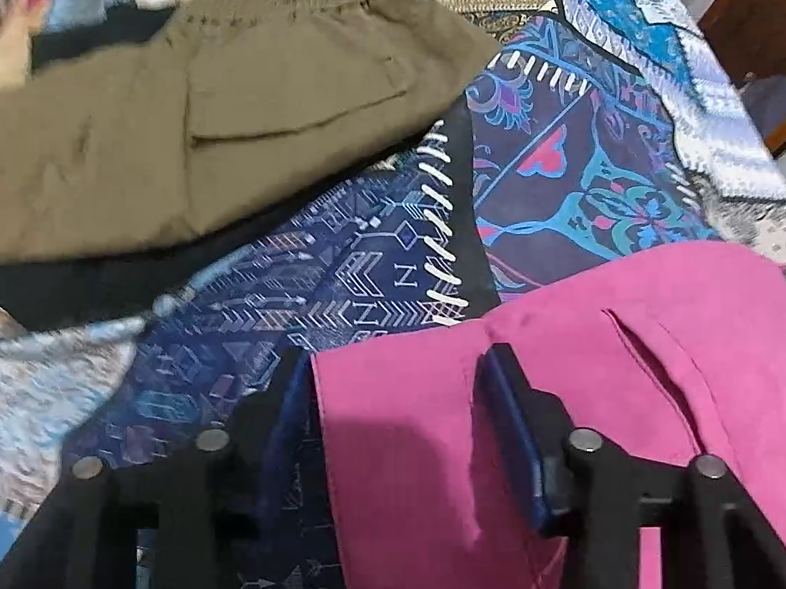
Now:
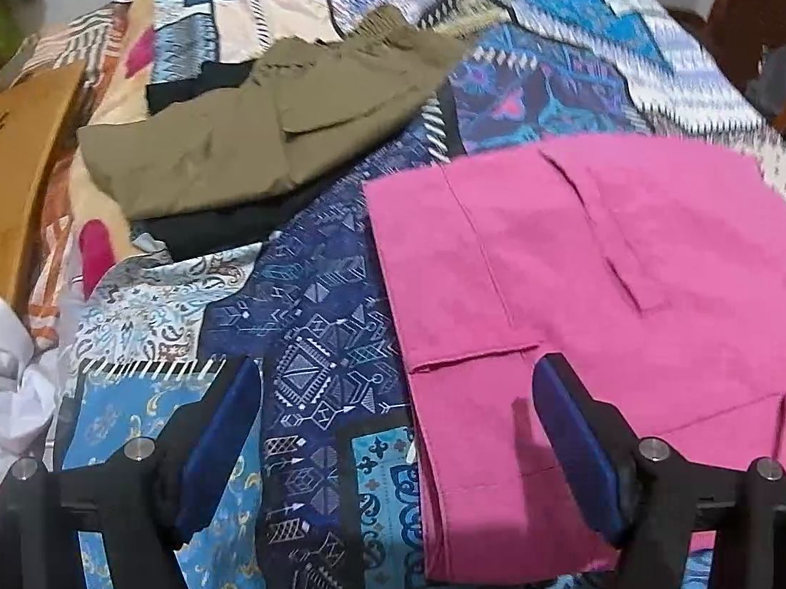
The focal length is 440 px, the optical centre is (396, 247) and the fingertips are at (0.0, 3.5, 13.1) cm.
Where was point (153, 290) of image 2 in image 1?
[4, 367]
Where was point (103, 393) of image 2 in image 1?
out of view
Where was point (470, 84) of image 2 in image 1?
[496, 111]
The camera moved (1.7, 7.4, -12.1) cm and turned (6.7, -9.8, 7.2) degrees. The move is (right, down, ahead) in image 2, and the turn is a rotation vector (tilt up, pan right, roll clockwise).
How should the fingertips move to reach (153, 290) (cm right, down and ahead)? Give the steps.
In image 1: (4, 367)
Lens distortion: too large to triangulate
Depth ≈ 28.9 cm
Right of the camera ≈ -18.1 cm
Down from the camera ≈ 3.2 cm
Offset = (right, down, depth) − fingertips = (-18.1, 3.2, 28.9) − (0.0, 3.5, 13.1) = (-18.1, -0.3, 15.8) cm
Would closing now pinch that exact spot? no
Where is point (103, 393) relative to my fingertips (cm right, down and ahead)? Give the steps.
In image 1: out of view, so can't triangulate
Depth ≈ 23.7 cm
Right of the camera ≈ -19.9 cm
Down from the camera ≈ 9.9 cm
Offset = (right, down, depth) − fingertips = (-19.9, 9.9, 23.7) − (0.0, 3.5, 13.1) = (-19.9, 6.4, 10.6) cm
Would closing now pinch that exact spot? no
